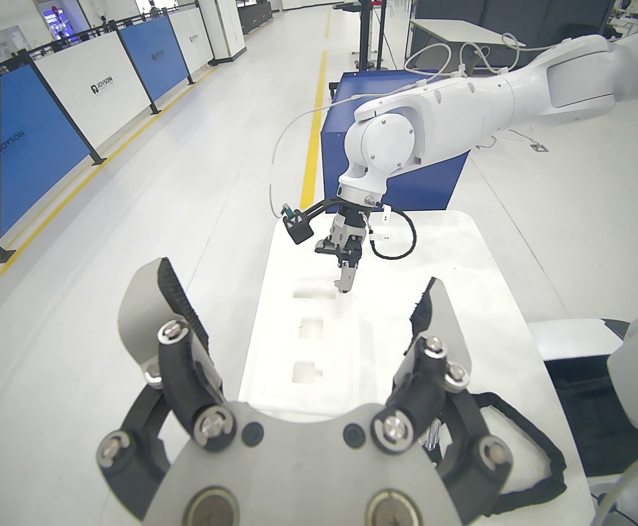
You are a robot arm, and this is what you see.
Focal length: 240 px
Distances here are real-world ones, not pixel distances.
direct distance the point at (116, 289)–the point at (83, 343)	36cm
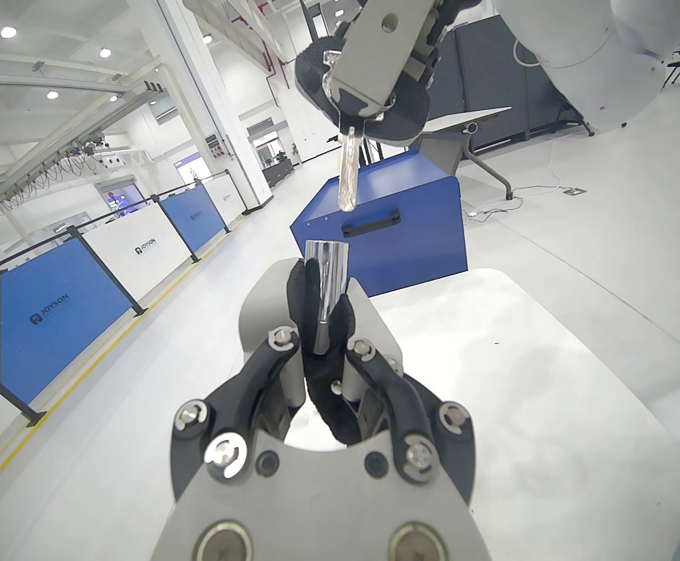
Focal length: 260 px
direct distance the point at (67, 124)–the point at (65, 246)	398cm
